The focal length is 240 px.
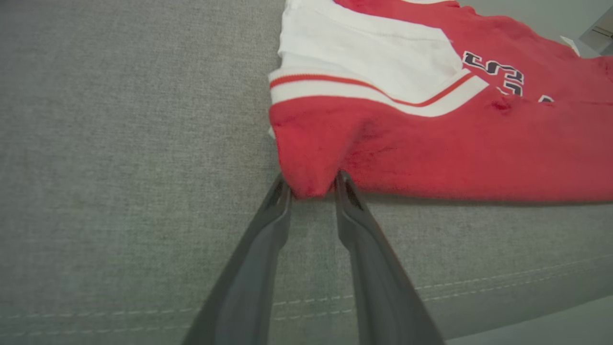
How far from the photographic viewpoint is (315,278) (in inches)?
4.07

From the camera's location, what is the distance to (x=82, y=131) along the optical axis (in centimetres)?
10.5

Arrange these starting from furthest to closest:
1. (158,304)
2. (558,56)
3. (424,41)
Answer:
(558,56) > (424,41) > (158,304)

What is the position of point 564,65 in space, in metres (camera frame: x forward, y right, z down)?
(0.248, 0.295, -0.113)

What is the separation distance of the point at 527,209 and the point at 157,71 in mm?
245

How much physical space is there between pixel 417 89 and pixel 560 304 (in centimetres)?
15.7

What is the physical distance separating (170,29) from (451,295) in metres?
0.222

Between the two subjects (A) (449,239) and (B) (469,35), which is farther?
(B) (469,35)

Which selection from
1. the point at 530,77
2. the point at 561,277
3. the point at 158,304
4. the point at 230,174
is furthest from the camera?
the point at 530,77

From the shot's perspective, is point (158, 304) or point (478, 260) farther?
point (478, 260)

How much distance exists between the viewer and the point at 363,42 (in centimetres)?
16.9

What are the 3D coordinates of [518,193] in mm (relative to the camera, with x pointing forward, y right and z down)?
(149, 140, 19)

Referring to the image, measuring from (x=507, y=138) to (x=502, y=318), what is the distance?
0.116 meters

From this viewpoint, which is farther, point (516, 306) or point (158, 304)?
point (516, 306)

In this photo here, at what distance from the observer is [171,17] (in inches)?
5.92

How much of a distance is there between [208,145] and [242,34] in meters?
0.088

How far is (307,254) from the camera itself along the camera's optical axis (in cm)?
10.6

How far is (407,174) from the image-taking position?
0.133 metres

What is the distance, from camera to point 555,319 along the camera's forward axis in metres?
0.122

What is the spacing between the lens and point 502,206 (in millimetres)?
146

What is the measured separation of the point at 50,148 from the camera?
0.099m

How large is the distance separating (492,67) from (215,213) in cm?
25.8

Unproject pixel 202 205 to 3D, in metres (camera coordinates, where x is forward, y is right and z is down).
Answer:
(0.104, -0.046, 0.018)
